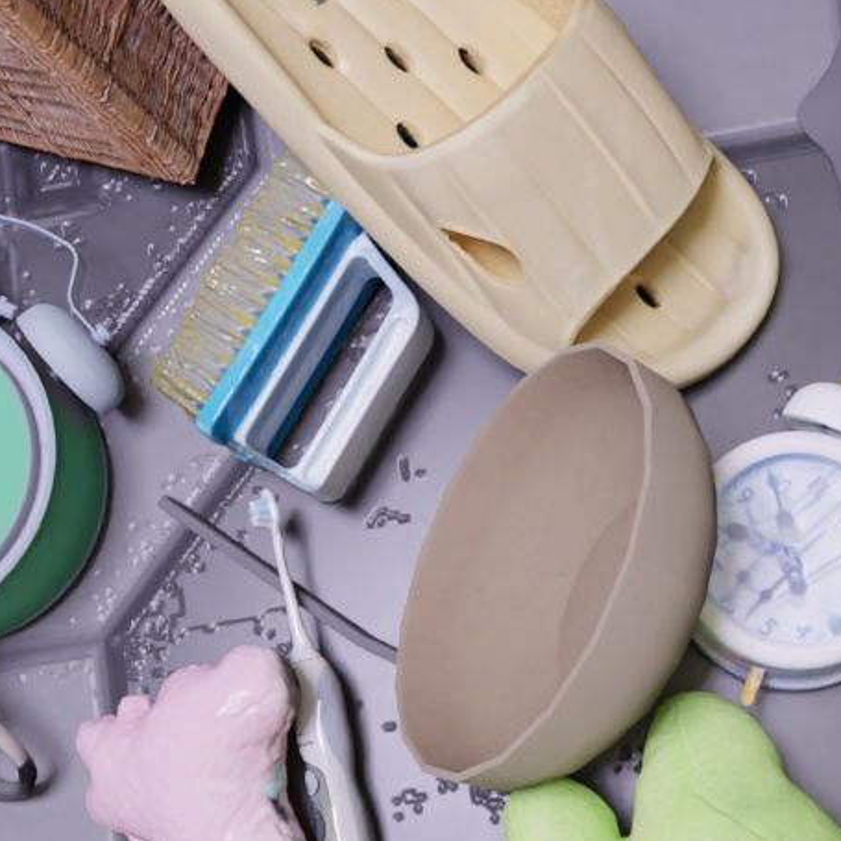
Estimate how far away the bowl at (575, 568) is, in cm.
56.3
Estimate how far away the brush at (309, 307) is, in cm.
61.6
